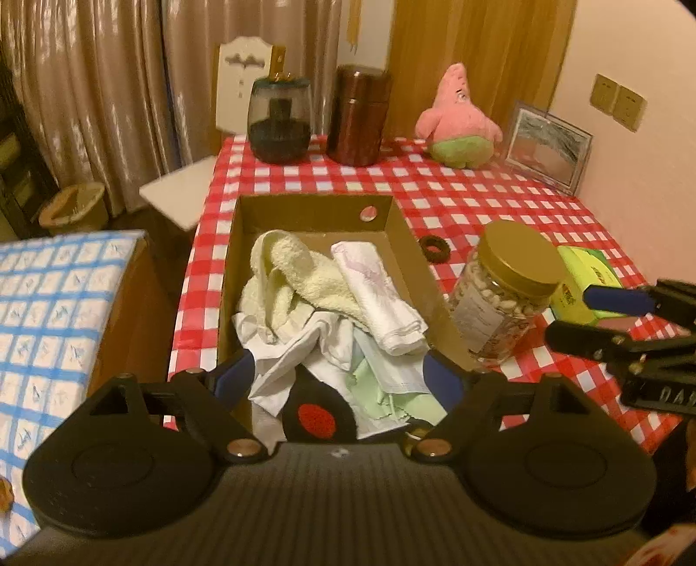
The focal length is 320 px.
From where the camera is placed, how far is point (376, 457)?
2.26 inches

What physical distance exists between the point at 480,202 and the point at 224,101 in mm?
1064

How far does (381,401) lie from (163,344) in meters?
0.98

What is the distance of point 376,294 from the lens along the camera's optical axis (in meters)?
0.29

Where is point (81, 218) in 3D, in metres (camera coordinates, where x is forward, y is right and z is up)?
(1.238, -1.305, 0.289)

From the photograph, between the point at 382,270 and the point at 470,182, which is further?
the point at 470,182

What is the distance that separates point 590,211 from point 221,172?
0.84 meters

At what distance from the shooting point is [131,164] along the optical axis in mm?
1430

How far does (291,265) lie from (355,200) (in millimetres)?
194

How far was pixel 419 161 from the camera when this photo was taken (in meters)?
0.66

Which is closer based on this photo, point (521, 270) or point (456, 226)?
point (521, 270)

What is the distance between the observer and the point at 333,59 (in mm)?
1230

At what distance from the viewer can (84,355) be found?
1.763 ft

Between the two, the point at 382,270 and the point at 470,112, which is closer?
the point at 382,270

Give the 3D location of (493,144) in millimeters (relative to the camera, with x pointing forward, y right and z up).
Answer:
(644, 354, 302)

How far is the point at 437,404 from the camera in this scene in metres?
0.26

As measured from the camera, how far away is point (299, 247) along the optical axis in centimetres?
28.1
